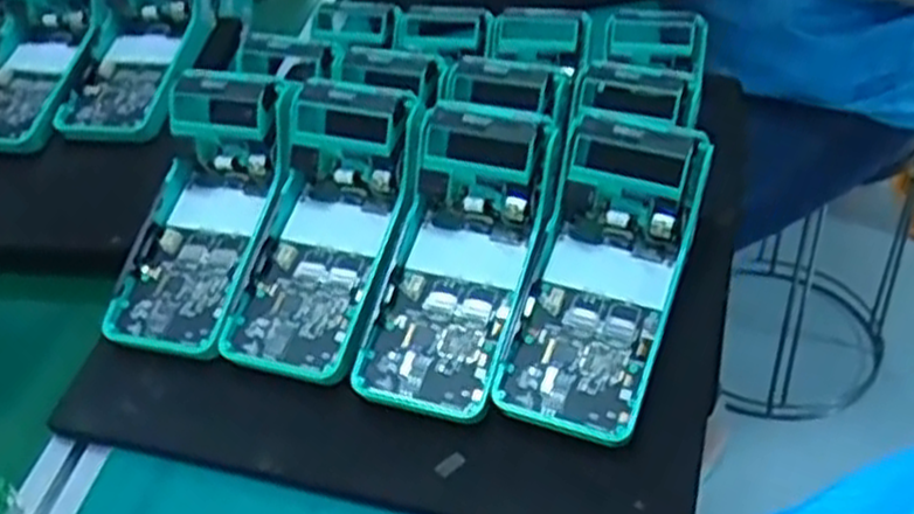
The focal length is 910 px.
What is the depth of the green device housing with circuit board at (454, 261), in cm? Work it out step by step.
Endpoints: (502, 110), (413, 412)
Real size ≈ 17.7 cm
Size in the image = √((502 − 413)² + (412 − 110)²) = 315 px
Distance from the camera = focal length × real size / size in the image = 910 × 17.7 / 315 = 51.1 cm
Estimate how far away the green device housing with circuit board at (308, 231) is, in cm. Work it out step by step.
Endpoints: (370, 85), (282, 374)
Real size ≈ 17.7 cm
Size in the image = √((370 − 282)² + (374 − 85)²) = 302 px
Distance from the camera = focal length × real size / size in the image = 910 × 17.7 / 302 = 53.3 cm
